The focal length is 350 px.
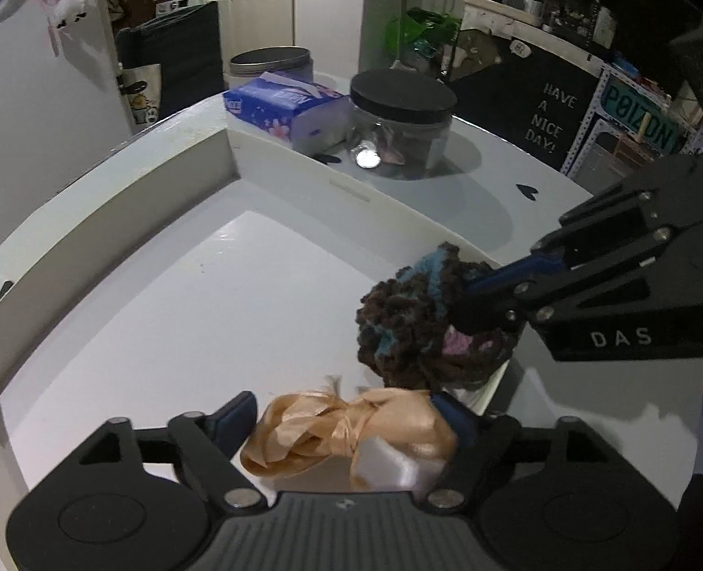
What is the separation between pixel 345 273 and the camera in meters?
0.235

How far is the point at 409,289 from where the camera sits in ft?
0.546

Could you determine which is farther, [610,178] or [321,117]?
[610,178]

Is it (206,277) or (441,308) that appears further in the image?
(206,277)

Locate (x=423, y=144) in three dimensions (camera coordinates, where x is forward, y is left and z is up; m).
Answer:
(0.280, -0.062, 0.125)

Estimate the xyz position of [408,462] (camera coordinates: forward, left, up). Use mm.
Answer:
(104, -19, -59)

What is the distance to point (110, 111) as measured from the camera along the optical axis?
72.9 cm

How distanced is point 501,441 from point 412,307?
86 mm

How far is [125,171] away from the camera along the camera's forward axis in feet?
1.016

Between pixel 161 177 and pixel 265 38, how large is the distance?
1.946 metres

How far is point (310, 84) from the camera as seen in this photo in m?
0.302

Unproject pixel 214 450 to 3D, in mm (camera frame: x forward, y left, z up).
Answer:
(74, 34, -41)

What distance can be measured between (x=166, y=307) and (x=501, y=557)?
9.02 inches

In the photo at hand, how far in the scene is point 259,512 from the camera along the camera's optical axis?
0.175ft

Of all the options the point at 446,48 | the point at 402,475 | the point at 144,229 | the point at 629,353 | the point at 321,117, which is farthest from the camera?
the point at 446,48

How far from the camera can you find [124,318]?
7.95 inches

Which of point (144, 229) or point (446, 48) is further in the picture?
point (446, 48)

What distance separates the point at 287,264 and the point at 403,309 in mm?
106

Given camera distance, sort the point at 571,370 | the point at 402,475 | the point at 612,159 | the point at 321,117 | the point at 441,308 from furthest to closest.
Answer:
the point at 612,159 > the point at 321,117 > the point at 571,370 > the point at 441,308 > the point at 402,475

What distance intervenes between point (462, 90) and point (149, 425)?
5.236 feet

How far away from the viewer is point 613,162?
975 mm

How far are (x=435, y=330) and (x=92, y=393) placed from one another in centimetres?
21.2

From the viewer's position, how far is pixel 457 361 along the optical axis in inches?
6.02
